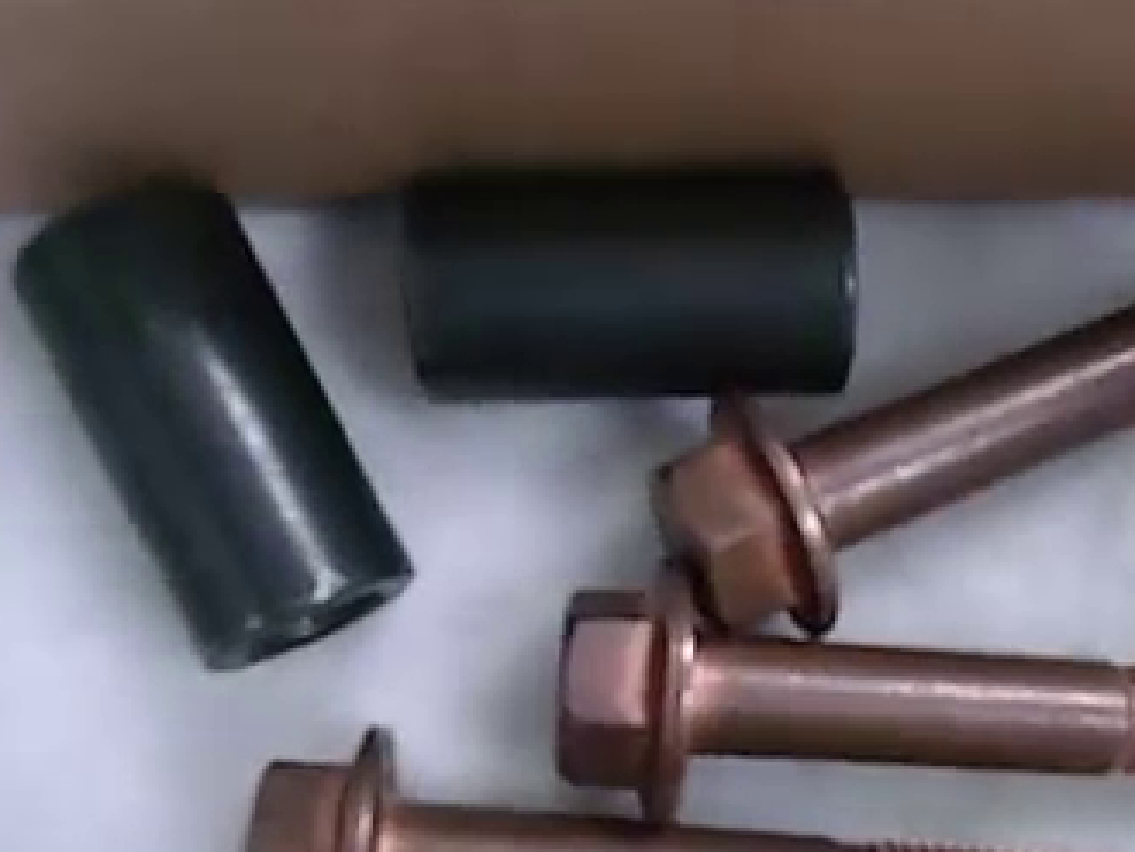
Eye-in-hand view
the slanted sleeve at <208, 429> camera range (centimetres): 16
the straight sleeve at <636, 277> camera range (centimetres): 16
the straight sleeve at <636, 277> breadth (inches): 1
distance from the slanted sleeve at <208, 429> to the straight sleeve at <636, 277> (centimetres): 5
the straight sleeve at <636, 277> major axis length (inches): 2
